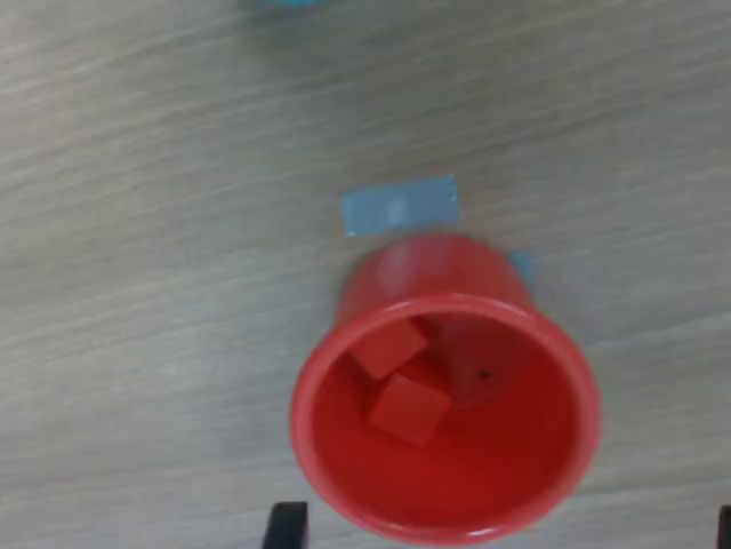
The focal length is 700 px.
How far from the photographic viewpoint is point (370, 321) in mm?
201

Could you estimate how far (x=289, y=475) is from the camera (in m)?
0.321

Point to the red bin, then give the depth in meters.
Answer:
(447, 416), 0.289 meters

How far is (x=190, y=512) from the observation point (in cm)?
33.3

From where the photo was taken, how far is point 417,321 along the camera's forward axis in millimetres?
276

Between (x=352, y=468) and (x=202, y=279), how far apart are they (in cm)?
9.6

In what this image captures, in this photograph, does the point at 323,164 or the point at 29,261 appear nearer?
the point at 323,164

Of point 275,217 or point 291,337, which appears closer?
point 275,217

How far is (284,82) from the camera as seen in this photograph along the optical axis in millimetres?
245

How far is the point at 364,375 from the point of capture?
28.2 centimetres

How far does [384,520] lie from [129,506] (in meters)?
0.154

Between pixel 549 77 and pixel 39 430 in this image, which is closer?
pixel 549 77

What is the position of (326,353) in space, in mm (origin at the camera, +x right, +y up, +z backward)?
(-11, -23, -204)

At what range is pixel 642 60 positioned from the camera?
238mm

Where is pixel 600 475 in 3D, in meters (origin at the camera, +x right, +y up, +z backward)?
(0.105, -0.088, -0.313)

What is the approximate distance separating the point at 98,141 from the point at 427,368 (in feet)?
0.496

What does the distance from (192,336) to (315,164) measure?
0.092 m

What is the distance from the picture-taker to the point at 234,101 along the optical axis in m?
0.249
